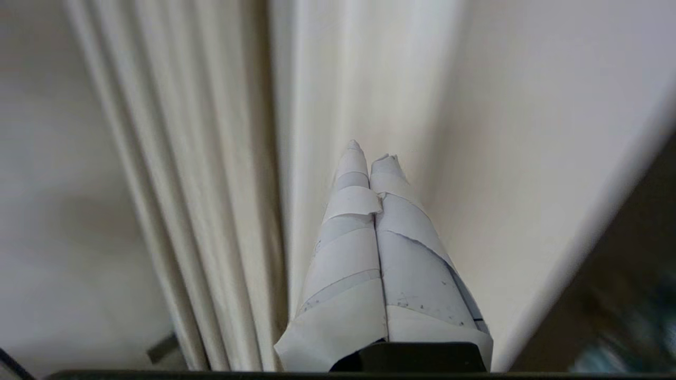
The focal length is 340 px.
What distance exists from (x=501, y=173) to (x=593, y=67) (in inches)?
5.86

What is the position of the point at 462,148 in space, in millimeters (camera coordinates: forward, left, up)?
(440, -158, 63)

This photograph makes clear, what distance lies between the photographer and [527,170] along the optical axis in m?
0.409

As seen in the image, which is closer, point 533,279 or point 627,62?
point 627,62

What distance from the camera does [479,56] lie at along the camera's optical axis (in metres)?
0.372

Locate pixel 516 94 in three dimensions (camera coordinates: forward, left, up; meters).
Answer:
(0.374, -0.195, 0.114)

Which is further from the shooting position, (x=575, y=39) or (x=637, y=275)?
(x=637, y=275)

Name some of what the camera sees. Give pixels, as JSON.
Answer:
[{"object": "cream curtain folds", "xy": [211, 185]}]

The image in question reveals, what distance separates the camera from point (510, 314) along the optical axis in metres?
0.550

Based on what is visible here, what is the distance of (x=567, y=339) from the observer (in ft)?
1.954

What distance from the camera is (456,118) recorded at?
42.3cm

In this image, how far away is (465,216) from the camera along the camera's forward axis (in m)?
0.492

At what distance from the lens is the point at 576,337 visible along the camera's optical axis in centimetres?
58.4

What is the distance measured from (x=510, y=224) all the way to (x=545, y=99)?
6.79 inches

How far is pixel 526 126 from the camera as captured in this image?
1.263ft

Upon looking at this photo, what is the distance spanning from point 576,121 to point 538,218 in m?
0.133

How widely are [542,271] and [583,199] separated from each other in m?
0.131
